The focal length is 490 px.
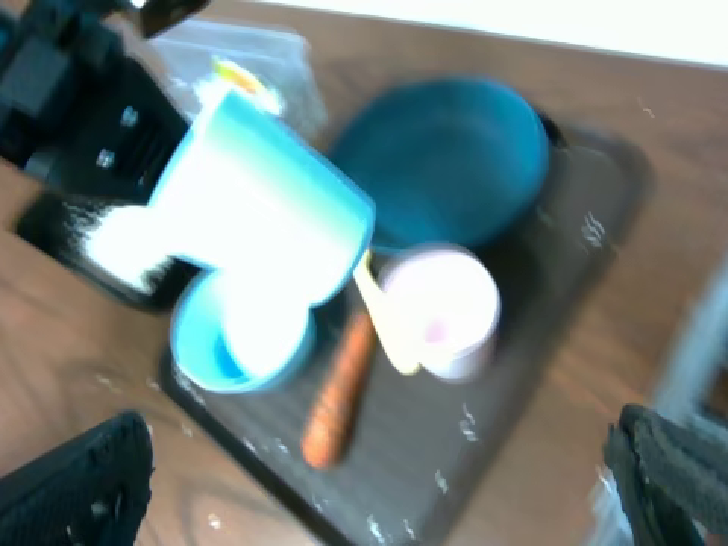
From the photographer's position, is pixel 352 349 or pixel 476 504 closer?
pixel 476 504

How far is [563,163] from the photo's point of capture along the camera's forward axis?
17.44 inches

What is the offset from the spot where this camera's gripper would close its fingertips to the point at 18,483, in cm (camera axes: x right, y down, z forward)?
(-4.9, -0.5, -2.7)

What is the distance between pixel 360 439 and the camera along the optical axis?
14.82 inches

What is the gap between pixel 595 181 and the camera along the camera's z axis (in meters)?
0.424

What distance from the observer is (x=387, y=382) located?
0.391 m

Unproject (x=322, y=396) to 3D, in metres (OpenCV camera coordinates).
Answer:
(-0.032, 0.095, 0.381)

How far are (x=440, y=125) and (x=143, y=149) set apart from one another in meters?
0.336

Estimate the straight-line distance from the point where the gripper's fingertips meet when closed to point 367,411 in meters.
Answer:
0.299

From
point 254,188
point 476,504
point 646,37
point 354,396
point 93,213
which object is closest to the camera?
point 254,188

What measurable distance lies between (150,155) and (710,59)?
0.499 metres

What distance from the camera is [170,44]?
2.095ft

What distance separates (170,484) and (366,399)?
0.179m

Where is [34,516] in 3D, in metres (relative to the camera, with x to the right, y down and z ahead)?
(-0.045, 0.033, 0.067)

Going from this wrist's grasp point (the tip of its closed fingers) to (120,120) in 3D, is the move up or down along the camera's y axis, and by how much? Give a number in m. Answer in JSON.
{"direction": "up", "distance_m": 0.103}

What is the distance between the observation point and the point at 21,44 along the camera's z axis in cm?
19.4

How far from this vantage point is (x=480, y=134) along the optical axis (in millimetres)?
479

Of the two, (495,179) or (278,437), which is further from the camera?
(495,179)

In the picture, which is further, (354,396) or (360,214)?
(354,396)

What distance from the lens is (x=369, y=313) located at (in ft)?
1.359

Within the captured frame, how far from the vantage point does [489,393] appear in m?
0.364

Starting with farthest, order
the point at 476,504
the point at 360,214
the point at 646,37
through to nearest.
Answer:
1. the point at 646,37
2. the point at 476,504
3. the point at 360,214

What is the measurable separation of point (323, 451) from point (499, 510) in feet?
0.417

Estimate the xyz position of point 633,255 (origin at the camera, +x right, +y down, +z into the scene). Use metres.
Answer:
(0.213, -0.014, 0.385)

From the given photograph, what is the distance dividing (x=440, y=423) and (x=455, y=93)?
308 mm

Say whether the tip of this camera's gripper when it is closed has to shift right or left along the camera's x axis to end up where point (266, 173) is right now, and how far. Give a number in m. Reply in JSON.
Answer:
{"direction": "left", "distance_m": 0.040}

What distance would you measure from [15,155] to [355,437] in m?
0.283
